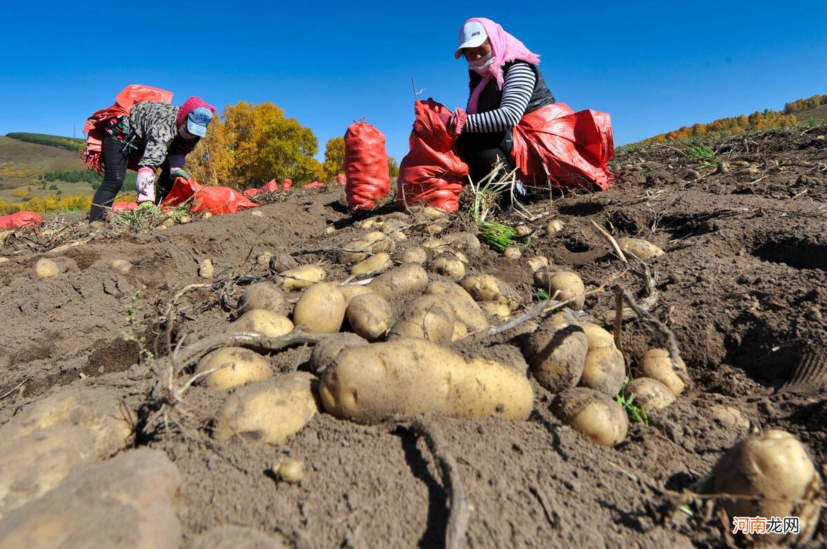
Question: The red plastic bag at pixel (431, 162) — how wide is it in reality?
Answer: Approx. 0.37 m.

Question: what depth is the pink headscarf at pixel (502, 54) at
Answer: Approx. 2.91 m.

Question: Tell me how wide the pink headscarf at pixel (502, 54) is.
Answer: Approx. 0.47 m.

Question: Please tell me the depth of the woman in pink headscarf at pixel (522, 116) as seen from the camera.
Answer: Approx. 2.95 m.

Question: How far off is the red plastic bag at pixel (431, 162) from whoever took this picture?
Answer: Approx. 2.88 m.

